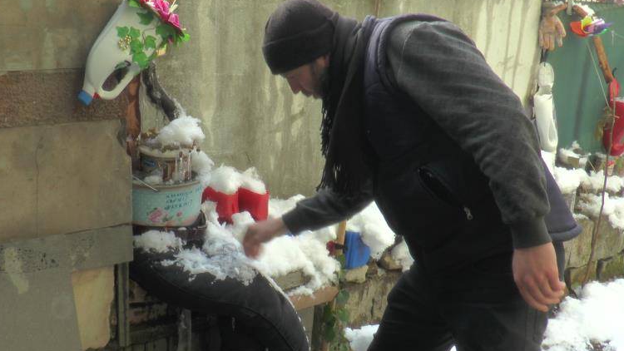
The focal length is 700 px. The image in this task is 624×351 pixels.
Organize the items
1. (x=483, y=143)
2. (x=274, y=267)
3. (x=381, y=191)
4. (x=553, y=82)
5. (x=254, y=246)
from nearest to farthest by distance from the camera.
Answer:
(x=483, y=143) → (x=381, y=191) → (x=254, y=246) → (x=274, y=267) → (x=553, y=82)

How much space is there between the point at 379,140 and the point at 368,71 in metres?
0.25

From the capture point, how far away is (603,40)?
622cm

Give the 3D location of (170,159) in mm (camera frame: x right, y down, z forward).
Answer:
(-644, -74, 3149)

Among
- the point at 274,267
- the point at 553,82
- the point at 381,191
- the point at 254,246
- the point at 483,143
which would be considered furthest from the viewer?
the point at 553,82

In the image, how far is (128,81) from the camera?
281 cm

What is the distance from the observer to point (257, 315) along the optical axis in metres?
3.28

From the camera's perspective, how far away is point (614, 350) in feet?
17.9

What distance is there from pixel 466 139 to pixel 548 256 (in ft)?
1.51

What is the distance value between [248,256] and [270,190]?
4.22ft

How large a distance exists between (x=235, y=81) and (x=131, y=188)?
1.20 meters

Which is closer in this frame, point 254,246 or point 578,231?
point 578,231

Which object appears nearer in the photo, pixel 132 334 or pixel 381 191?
pixel 381 191

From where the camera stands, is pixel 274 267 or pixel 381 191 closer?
pixel 381 191

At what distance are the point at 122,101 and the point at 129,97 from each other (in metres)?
0.42

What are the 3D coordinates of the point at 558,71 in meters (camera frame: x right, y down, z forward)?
(2.07, -0.87, 5.96)

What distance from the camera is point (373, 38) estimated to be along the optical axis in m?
2.45

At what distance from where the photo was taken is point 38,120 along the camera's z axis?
2679mm

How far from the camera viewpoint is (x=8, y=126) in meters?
2.61

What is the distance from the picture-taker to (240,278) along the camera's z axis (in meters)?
3.23

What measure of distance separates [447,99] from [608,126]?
15.6ft

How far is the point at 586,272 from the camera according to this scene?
6.53 meters

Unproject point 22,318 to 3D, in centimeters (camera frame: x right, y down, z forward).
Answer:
(-116, 57, 274)
